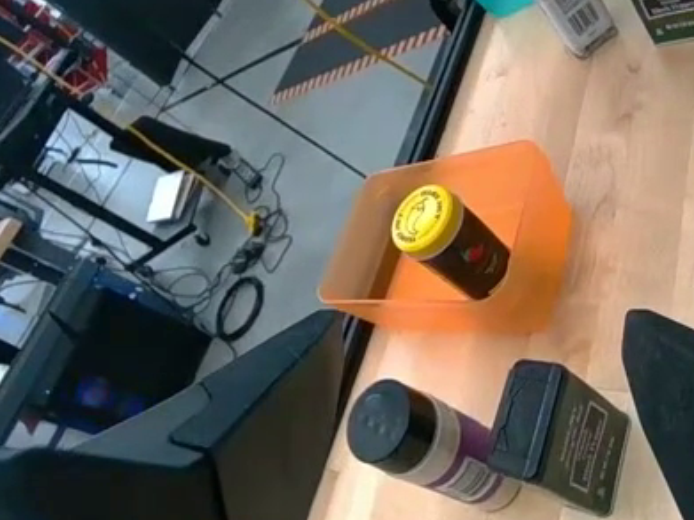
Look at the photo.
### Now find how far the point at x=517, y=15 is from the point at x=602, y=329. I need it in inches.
15.6 in

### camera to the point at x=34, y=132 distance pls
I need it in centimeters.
271.2 cm

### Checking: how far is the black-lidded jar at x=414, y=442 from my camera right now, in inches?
11.2 in

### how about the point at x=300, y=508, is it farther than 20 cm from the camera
no

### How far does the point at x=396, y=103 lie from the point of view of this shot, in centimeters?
242.1 cm

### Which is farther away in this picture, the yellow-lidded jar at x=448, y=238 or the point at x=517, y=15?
the point at x=517, y=15

